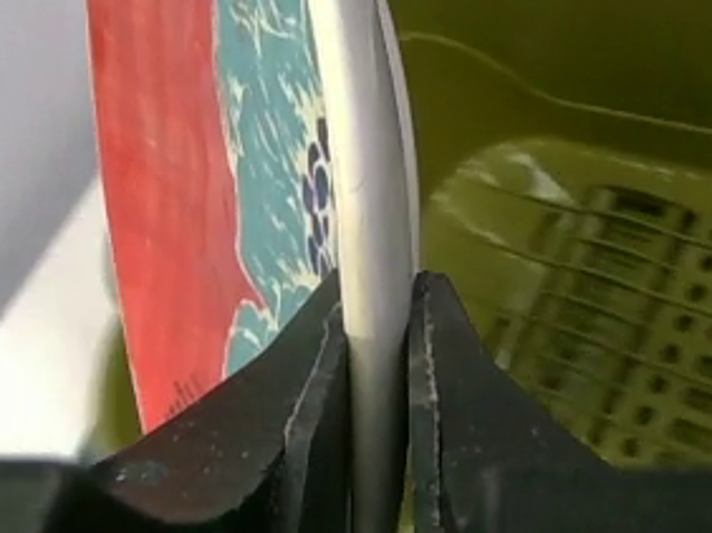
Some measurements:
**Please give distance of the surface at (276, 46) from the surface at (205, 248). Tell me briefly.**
Approximately 75 mm.

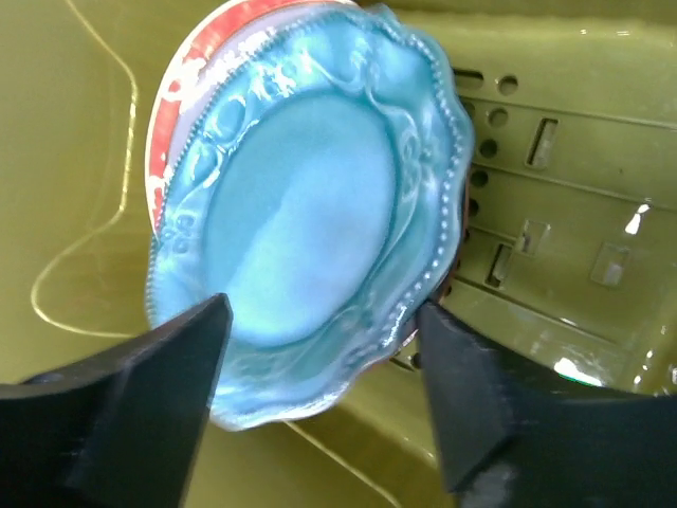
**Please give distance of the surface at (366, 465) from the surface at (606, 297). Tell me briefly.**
Approximately 153 mm.

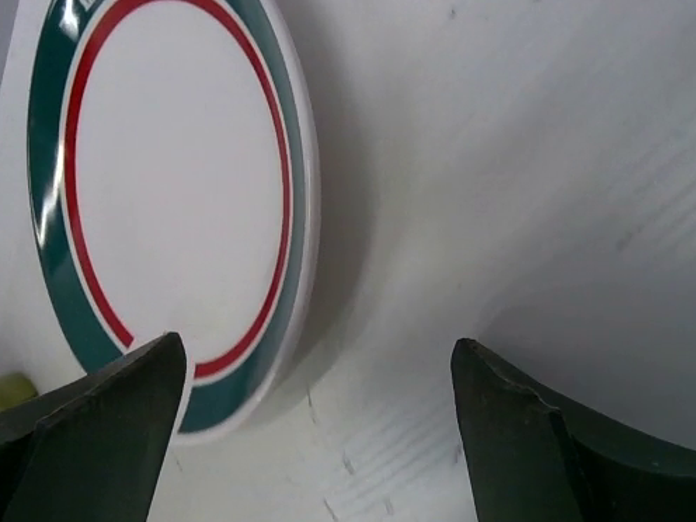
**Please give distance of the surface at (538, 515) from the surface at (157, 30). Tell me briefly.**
Approximately 220 mm.

